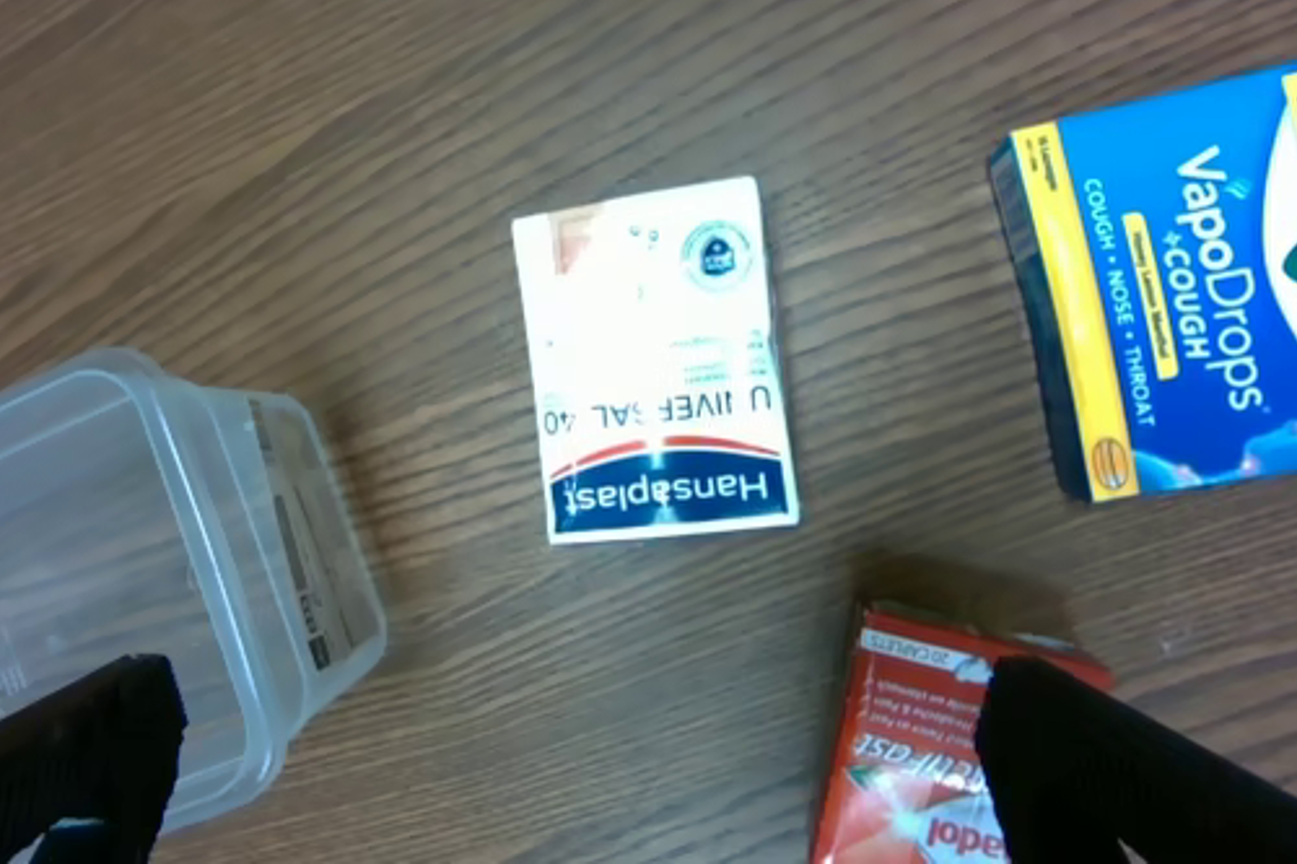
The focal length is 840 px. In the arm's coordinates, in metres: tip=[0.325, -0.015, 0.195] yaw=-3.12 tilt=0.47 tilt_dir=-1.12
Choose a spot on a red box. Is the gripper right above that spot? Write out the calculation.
Red box: pixel (906, 800)
Spot straight below the gripper: (685, 507)
Error right in the image ≈ 0.066 m
Error up in the image ≈ -0.085 m
Image right, in the arm's axes = (cos(yaw), sin(yaw)) = (cos(-3.12), sin(-3.12)) = (-1.000, -0.022)
Image up, in the arm's axes = (-sin(yaw), cos(yaw)) = (0.022, -1.000)
Move = error right * image right + error up * image up = 0.066 * (-1.000, -0.022) + (-0.085) * (0.022, -1.000) = (-0.068, 0.084) m
Target = tip + move = (0.325, -0.015) + (-0.068, 0.084) = (0.257, 0.069) m
Length of the move = sqrt((-0.068)^2 + 0.084^2) = 0.108 m
Lined up (within 0.02 m)? 0.108 >= 0.02, so no
